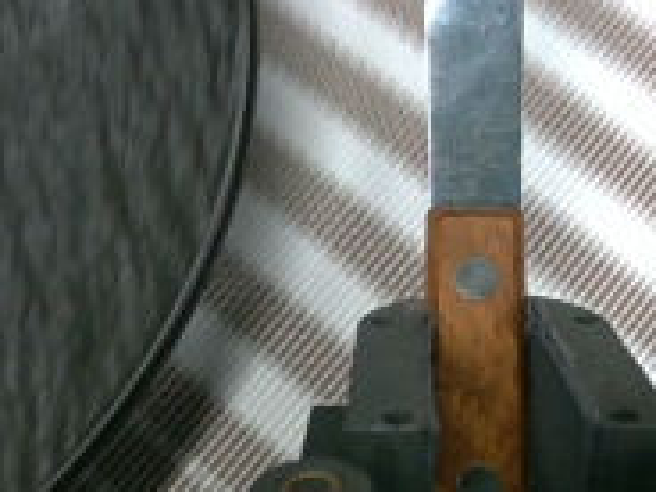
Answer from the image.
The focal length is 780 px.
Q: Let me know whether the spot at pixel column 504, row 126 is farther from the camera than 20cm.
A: No.
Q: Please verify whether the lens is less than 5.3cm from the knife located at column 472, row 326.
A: No.
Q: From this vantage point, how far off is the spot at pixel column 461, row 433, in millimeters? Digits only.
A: 91
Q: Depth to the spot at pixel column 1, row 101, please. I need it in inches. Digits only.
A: 6.3
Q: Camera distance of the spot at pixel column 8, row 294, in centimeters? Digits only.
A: 14.6
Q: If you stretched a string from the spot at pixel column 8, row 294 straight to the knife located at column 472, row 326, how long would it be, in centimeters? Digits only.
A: 9.2
